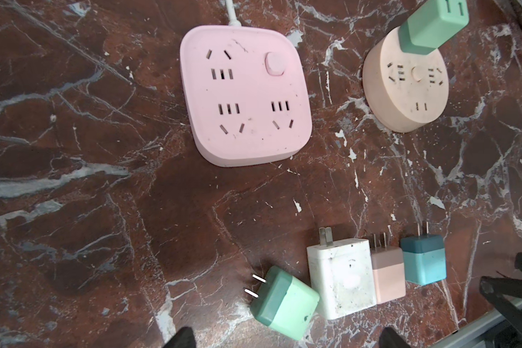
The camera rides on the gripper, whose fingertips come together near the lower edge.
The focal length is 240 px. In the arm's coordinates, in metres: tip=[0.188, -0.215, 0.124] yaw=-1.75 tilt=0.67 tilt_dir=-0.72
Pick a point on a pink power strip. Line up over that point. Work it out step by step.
Pink power strip: pixel (245, 88)
Going straight down, the gripper lands at: (235, 284)
Error right in the picture ≈ -0.001 m
Error up in the picture ≈ 0.145 m
Picture right, in the arm's axes = (cos(yaw), sin(yaw)) = (cos(-1.75), sin(-1.75)) = (-0.178, -0.984)
Picture up, in the arm's axes = (-sin(yaw), cos(yaw)) = (0.984, -0.178)
Move = error right × picture right + error up × picture up = -0.001 × (-0.178, -0.984) + 0.145 × (0.984, -0.178) = (0.143, -0.025) m
Goal = tip + move = (0.188, -0.215) + (0.143, -0.025) = (0.331, -0.240) m
Length of the move = √(0.143² + (-0.025)²) = 0.145 m
Already lined up (within 0.02 m)? 0.145 ≥ 0.02, so no
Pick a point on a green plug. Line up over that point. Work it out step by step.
Green plug: pixel (436, 22)
Going straight down, the gripper lands at: (235, 284)
Error right in the picture ≈ 0.166 m
Error up in the picture ≈ 0.219 m
Picture right, in the arm's axes = (cos(yaw), sin(yaw)) = (cos(-1.75), sin(-1.75)) = (-0.178, -0.984)
Picture up, in the arm's axes = (-sin(yaw), cos(yaw)) = (0.984, -0.178)
Move = error right × picture right + error up × picture up = 0.166 × (-0.178, -0.984) + 0.219 × (0.984, -0.178) = (0.186, -0.202) m
Goal = tip + move = (0.188, -0.215) + (0.186, -0.202) = (0.374, -0.417) m
Length of the move = √(0.186² + (-0.202)²) = 0.275 m
Already lined up (within 0.02 m)? 0.275 ≥ 0.02, so no
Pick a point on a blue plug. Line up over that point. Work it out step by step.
Blue plug: pixel (422, 248)
Going straight down, the gripper lands at: (235, 284)
Error right in the picture ≈ 0.189 m
Error up in the picture ≈ 0.025 m
Picture right, in the arm's axes = (cos(yaw), sin(yaw)) = (cos(-1.75), sin(-1.75)) = (-0.178, -0.984)
Picture up, in the arm's axes = (-sin(yaw), cos(yaw)) = (0.984, -0.178)
Move = error right × picture right + error up × picture up = 0.189 × (-0.178, -0.984) + 0.025 × (0.984, -0.178) = (-0.009, -0.190) m
Goal = tip + move = (0.188, -0.215) + (-0.009, -0.190) = (0.179, -0.405) m
Length of the move = √((-0.009)² + (-0.190)²) = 0.190 m
Already lined up (within 0.02 m)? 0.190 ≥ 0.02, so no
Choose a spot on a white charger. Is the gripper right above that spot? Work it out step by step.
White charger: pixel (339, 261)
Going straight down, the gripper lands at: (235, 284)
Error right in the picture ≈ 0.082 m
Error up in the picture ≈ 0.017 m
Picture right, in the arm's axes = (cos(yaw), sin(yaw)) = (cos(-1.75), sin(-1.75)) = (-0.178, -0.984)
Picture up, in the arm's axes = (-sin(yaw), cos(yaw)) = (0.984, -0.178)
Move = error right × picture right + error up × picture up = 0.082 × (-0.178, -0.984) + 0.017 × (0.984, -0.178) = (0.002, -0.084) m
Goal = tip + move = (0.188, -0.215) + (0.002, -0.084) = (0.190, -0.299) m
Length of the move = √(0.002² + (-0.084)²) = 0.084 m
Lined up (within 0.02 m)? 0.084 ≥ 0.02, so no
